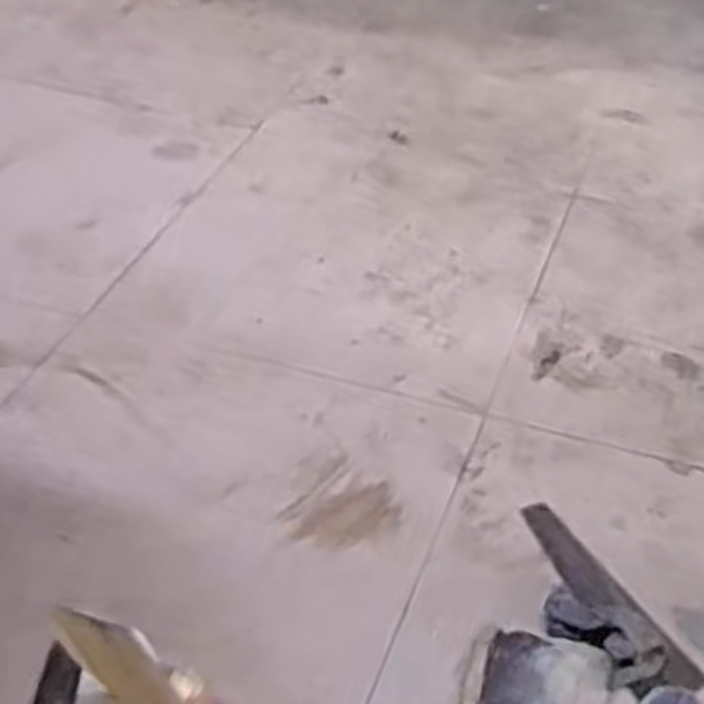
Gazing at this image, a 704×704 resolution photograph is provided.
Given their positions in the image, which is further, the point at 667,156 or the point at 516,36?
the point at 516,36

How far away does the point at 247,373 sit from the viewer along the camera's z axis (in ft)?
4.645

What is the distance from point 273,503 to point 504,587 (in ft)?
0.934

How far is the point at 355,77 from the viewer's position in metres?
2.043

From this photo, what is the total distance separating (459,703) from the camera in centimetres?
105.8

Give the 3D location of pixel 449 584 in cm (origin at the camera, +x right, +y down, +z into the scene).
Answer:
(10.8, 25.8, 116.8)

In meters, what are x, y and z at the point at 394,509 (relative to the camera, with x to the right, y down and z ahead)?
(0.050, 0.186, 1.252)

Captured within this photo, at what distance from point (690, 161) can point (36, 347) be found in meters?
1.107

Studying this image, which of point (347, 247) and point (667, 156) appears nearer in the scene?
point (347, 247)

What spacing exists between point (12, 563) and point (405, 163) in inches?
37.24

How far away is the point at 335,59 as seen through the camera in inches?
82.81

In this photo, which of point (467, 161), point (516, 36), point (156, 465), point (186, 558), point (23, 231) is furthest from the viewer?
point (516, 36)

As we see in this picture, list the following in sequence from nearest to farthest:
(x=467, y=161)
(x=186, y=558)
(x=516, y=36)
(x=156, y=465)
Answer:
(x=186, y=558)
(x=156, y=465)
(x=467, y=161)
(x=516, y=36)

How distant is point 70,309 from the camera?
1509 millimetres

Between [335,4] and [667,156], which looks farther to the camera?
[335,4]

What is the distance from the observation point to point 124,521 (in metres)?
1.230

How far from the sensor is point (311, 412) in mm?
1363

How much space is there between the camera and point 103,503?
1255mm

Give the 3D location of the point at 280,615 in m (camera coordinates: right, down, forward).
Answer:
(-0.074, 0.276, 1.118)

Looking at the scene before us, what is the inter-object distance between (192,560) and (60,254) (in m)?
0.613

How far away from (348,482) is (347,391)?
15.5 cm

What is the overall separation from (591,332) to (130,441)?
2.130ft

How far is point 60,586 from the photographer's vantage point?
1141mm
